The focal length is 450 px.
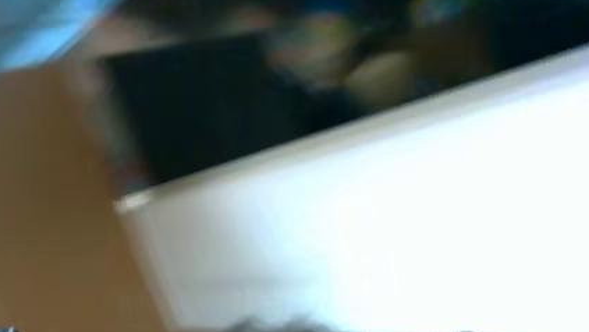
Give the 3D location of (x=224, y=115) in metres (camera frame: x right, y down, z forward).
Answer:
(-0.301, -0.216, 1.922)

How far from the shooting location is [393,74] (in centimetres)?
219.4

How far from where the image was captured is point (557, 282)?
665 millimetres

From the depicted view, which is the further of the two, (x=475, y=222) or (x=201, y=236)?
(x=201, y=236)

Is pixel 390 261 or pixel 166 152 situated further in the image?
pixel 166 152

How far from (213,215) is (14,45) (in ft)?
5.683

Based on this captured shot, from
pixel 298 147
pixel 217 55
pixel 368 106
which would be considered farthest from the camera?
pixel 368 106

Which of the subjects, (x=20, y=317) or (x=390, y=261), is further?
(x=20, y=317)

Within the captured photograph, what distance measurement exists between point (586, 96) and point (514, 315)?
0.329 m

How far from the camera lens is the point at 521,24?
80.26 inches

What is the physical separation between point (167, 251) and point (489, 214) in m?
0.725

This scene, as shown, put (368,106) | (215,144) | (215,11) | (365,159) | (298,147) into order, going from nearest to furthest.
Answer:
1. (365,159)
2. (298,147)
3. (215,144)
4. (368,106)
5. (215,11)

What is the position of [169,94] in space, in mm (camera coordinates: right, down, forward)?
(-477, -272, 1684)

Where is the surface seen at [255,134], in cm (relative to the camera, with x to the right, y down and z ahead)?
(-18.3, -14.1, 206.5)

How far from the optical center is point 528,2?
2006 mm

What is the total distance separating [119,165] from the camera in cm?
113.0

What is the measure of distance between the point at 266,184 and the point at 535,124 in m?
0.443

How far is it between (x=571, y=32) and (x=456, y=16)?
442 mm

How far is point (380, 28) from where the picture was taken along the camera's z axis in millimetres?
2308

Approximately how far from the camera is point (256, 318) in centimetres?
99.2

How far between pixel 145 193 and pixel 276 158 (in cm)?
39.8

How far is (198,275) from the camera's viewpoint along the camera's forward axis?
105.1 cm

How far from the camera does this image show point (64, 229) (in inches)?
38.51
